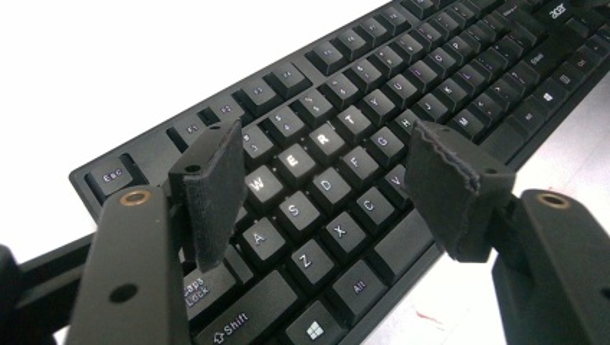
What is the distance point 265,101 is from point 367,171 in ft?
0.20

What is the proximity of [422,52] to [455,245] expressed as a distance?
14.3 centimetres

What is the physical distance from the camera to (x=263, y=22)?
0.21 metres

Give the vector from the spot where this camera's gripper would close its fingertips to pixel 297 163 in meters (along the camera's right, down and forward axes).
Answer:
(-0.008, 0.000, 0.033)

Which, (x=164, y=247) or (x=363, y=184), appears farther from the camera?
(x=363, y=184)

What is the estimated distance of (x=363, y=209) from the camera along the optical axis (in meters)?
0.14

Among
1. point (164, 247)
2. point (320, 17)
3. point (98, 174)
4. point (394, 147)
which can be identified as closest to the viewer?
point (164, 247)

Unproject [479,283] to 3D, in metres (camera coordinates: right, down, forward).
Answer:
(0.084, 0.054, 0.149)

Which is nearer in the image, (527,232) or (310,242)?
(527,232)

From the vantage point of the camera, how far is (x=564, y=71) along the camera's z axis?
0.20 meters

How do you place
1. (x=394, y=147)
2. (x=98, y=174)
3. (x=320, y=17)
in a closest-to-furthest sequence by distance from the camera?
(x=98, y=174)
(x=394, y=147)
(x=320, y=17)

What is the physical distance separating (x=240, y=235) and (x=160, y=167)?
0.153 feet

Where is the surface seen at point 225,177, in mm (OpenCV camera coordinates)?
(-23, 1, 89)

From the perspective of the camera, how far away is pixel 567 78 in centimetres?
19.4

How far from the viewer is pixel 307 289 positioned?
12.2cm

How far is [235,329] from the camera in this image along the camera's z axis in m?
0.11

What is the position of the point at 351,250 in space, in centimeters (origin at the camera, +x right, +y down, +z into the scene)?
(1.9, 3.2, 12.9)

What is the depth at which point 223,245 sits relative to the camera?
0.292ft

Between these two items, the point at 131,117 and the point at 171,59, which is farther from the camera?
the point at 171,59

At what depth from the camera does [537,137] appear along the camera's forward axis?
175 millimetres

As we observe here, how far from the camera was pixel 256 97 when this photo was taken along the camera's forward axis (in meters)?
0.15

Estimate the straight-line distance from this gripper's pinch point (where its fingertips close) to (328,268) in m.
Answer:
0.05

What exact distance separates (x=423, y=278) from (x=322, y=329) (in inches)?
2.32

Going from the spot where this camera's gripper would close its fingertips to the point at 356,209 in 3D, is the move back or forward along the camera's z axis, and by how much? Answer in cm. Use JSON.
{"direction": "forward", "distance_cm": 2.9}

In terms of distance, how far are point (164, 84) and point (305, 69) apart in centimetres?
8.0

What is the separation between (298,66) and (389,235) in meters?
0.10

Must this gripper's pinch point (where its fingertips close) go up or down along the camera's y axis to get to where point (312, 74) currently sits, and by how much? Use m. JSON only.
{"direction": "up", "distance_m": 0.049}
